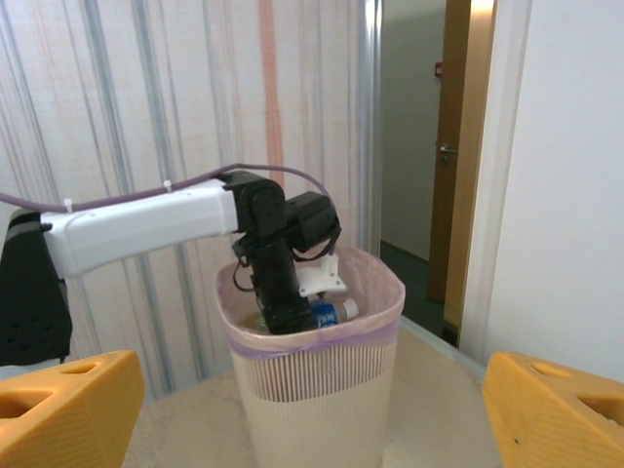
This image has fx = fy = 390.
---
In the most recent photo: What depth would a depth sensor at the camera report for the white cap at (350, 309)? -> approx. 605 mm
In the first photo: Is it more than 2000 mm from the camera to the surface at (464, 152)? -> no
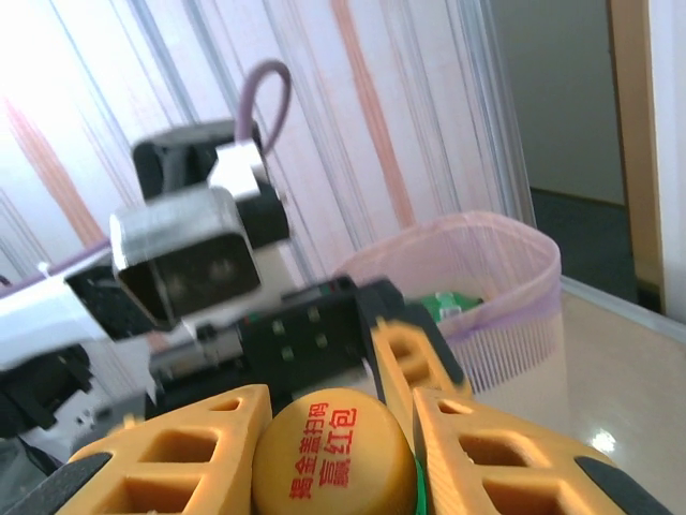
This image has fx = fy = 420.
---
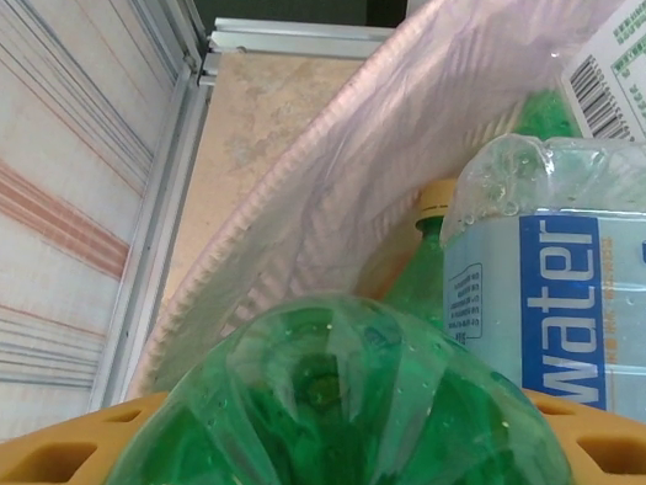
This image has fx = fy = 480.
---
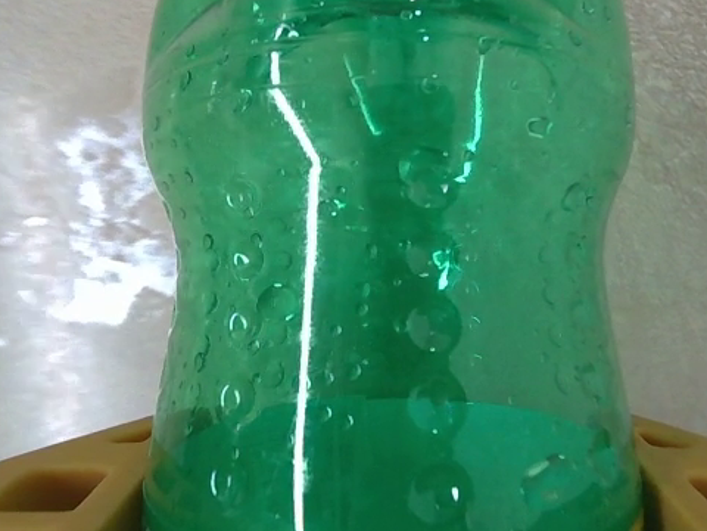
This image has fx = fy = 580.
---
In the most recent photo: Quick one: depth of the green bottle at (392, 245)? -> approx. 64 mm
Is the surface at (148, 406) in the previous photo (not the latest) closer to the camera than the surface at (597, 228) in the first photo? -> yes
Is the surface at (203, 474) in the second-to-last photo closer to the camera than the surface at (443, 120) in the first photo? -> yes
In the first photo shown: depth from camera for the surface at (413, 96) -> approx. 2656 mm
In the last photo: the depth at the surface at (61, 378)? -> approx. 128 mm
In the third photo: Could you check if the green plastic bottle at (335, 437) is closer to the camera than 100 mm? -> yes
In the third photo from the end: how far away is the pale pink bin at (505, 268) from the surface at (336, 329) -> approx. 452 mm
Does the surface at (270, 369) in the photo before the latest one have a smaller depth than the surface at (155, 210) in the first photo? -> yes
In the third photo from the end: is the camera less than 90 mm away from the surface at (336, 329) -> no
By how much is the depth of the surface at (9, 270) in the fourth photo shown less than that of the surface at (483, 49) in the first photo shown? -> 581 mm
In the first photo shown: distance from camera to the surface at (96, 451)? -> approx. 77 mm
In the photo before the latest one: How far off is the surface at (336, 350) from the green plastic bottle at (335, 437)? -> approx. 12 mm
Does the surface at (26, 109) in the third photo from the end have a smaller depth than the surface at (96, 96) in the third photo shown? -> no
